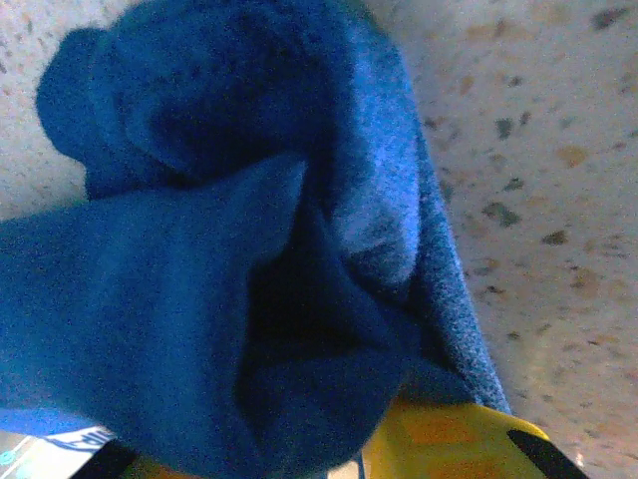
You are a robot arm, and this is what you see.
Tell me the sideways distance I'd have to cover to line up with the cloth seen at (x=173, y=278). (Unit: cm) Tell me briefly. Estimate: 2.3 cm left.
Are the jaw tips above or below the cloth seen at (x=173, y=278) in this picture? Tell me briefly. The jaw tips appear below the cloth seen at (x=173, y=278) in the picture.
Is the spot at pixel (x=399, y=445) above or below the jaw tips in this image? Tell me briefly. In the image, the spot at pixel (x=399, y=445) is below the jaw tips.
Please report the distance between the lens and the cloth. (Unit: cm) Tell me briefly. Around 5.8 cm.
